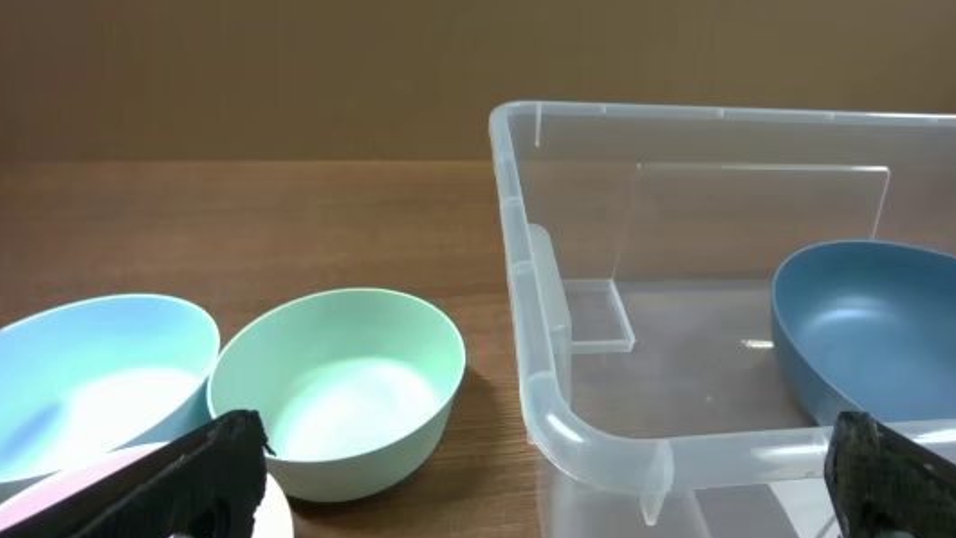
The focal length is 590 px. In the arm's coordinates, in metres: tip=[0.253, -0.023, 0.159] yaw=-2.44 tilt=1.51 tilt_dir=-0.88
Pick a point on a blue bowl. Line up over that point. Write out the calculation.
Blue bowl: pixel (919, 340)
Where the gripper would land: below the picture
Offset right in the picture ≈ 0.244 m
Offset up in the picture ≈ 0.218 m
Picture right, in the arm's axes = (cos(yaw), sin(yaw)) = (cos(-2.44), sin(-2.44)) = (-0.764, -0.645)
Picture up, in the arm's axes = (-sin(yaw), cos(yaw)) = (0.645, -0.764)
Move = offset right × picture right + offset up × picture up = 0.244 × (-0.764, -0.645) + 0.218 × (0.645, -0.764) = (-0.046, -0.324) m
New position = tip + move = (0.253, -0.023) + (-0.046, -0.324) = (0.207, -0.347) m
Distance to move = √((-0.046)² + (-0.324)²) = 0.327 m
Lined up already (within 0.02 m)? 0.327 ≥ 0.02, so no
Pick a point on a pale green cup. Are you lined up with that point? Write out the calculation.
Pale green cup: pixel (341, 365)
Where the gripper would land: below the picture
Offset right in the picture ≈ -0.107 m
Offset up in the picture ≈ 0.191 m
Picture right, in the arm's axes = (cos(yaw), sin(yaw)) = (cos(-2.44), sin(-2.44)) = (-0.764, -0.645)
Picture up, in the arm's axes = (-sin(yaw), cos(yaw)) = (0.645, -0.764)
Move = offset right × picture right + offset up × picture up = -0.107 × (-0.764, -0.645) + 0.191 × (0.645, -0.764) = (0.205, -0.077) m
New position = tip + move = (0.253, -0.023) + (0.205, -0.077) = (0.458, -0.100) m
Distance to move = √(0.205² + (-0.077)²) = 0.219 m
Lined up (within 0.02 m)? 0.219 ≥ 0.02, so no
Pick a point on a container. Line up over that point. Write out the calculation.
Container: pixel (666, 197)
Where the gripper would land: below the picture
Offset right in the picture ≈ 0.088 m
Offset up in the picture ≈ 0.295 m
Picture right, in the arm's axes = (cos(yaw), sin(yaw)) = (cos(-2.44), sin(-2.44)) = (-0.764, -0.645)
Picture up, in the arm's axes = (-sin(yaw), cos(yaw)) = (0.645, -0.764)
Move = offset right × picture right + offset up × picture up = 0.088 × (-0.764, -0.645) + 0.295 × (0.645, -0.764) = (0.123, -0.282) m
New position = tip + move = (0.253, -0.023) + (0.123, -0.282) = (0.376, -0.305) m
Distance to move = √(0.123² + (-0.282)²) = 0.308 m
Lined up already (within 0.02 m)? 0.308 ≥ 0.02, so no
